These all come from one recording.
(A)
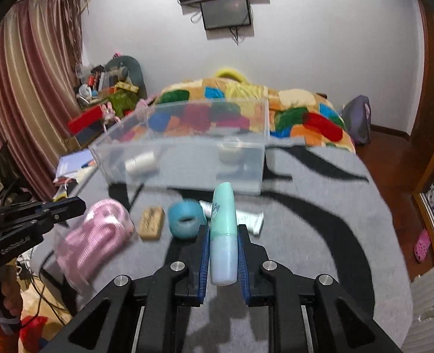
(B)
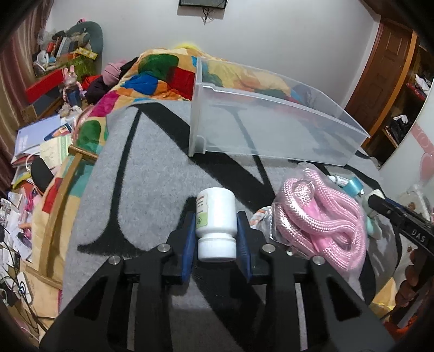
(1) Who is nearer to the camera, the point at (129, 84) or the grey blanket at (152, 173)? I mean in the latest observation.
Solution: The grey blanket at (152, 173)
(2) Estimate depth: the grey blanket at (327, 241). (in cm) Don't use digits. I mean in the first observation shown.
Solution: Fifteen centimetres
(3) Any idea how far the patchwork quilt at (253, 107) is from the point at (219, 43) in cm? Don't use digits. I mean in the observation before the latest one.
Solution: One hundred forty-eight centimetres
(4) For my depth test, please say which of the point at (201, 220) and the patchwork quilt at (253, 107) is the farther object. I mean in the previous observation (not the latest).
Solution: The patchwork quilt at (253, 107)
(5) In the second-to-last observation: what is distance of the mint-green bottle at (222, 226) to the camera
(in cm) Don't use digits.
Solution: Eleven centimetres
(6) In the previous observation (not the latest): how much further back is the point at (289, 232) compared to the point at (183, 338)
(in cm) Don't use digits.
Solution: Seven centimetres
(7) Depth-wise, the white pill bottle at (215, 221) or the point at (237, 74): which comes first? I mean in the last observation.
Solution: The white pill bottle at (215, 221)
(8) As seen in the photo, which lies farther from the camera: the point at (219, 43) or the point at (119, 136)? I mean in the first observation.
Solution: The point at (219, 43)
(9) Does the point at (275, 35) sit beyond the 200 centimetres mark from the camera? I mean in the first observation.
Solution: Nope
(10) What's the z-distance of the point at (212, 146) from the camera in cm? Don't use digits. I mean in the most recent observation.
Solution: Seventeen centimetres
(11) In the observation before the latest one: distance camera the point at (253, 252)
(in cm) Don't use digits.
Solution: Nine centimetres
